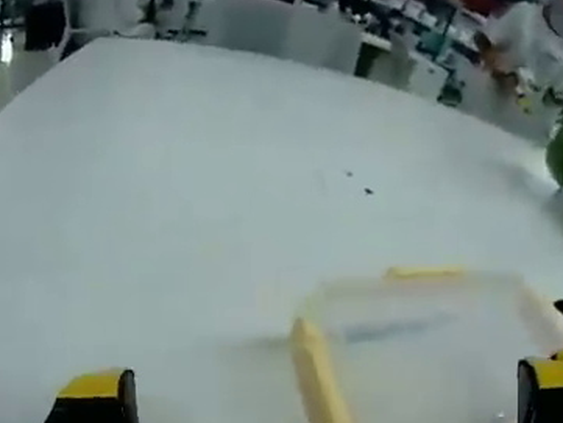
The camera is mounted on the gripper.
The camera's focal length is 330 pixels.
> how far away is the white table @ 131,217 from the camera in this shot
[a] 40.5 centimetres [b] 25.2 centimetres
b
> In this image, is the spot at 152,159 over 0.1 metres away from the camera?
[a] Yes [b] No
a
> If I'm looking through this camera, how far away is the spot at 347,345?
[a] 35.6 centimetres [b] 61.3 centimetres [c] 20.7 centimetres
c
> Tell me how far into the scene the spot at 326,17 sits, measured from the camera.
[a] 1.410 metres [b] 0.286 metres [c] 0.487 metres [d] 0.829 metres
d
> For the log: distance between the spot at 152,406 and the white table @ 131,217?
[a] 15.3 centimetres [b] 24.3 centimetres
a
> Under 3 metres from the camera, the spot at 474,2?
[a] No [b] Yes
a
